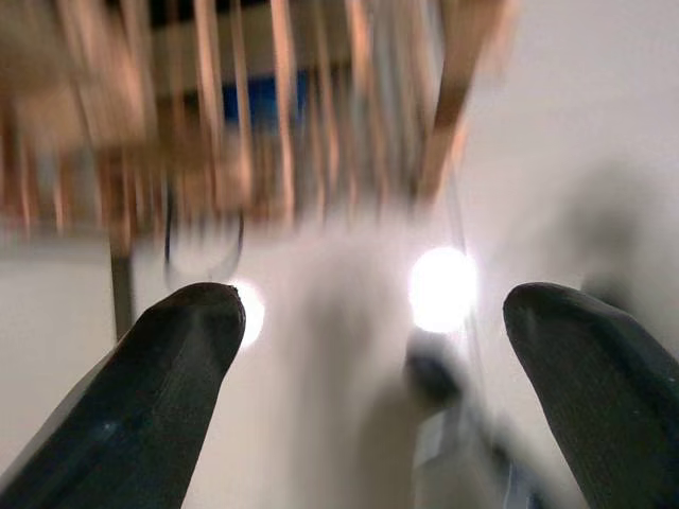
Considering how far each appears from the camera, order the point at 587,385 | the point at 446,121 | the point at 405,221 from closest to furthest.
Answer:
the point at 587,385 < the point at 446,121 < the point at 405,221

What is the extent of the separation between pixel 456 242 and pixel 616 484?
609mm

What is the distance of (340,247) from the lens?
67.7cm

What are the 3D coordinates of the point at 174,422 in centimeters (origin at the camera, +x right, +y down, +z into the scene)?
(-2.7, 2.6, 6.7)

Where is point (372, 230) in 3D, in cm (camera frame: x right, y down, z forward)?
(4.2, -4.1, 67.0)

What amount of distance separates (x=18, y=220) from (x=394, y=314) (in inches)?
19.30

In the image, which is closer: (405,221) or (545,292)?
(545,292)

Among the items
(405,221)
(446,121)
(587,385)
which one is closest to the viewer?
(587,385)

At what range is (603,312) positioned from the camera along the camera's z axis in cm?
7.5

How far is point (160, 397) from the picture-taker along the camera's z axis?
0.062 m

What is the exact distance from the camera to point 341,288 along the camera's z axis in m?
0.683

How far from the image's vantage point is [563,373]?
8.0cm

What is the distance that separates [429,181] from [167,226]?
1.387ft

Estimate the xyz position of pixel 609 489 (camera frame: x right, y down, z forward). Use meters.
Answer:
(0.042, 0.037, 0.069)

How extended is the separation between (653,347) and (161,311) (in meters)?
0.082

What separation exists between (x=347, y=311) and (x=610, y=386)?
24.54 inches

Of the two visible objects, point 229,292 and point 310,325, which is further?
point 310,325

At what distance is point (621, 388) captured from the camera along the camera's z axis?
65 millimetres

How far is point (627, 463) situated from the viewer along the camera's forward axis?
2.54 inches

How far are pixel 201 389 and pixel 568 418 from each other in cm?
6.7

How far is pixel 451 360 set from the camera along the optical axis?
2.193ft

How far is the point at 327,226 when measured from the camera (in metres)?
0.675
